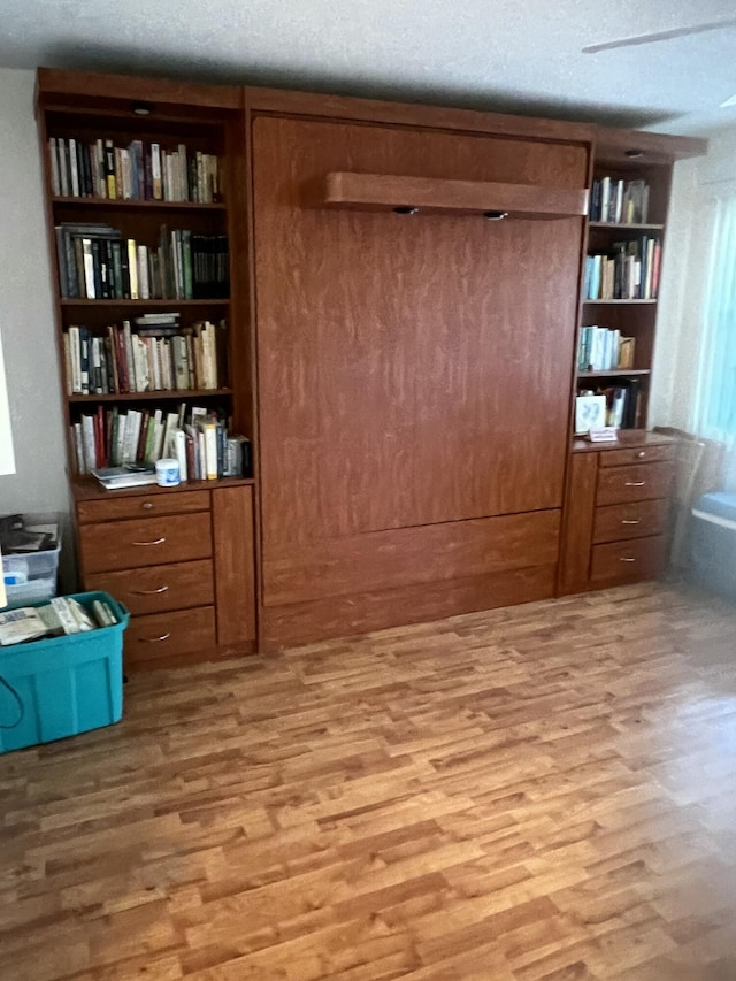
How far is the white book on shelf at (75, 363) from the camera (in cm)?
293.6
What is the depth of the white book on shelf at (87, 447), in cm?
305.1
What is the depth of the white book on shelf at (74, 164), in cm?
281.4
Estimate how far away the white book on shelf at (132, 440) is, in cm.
312.3
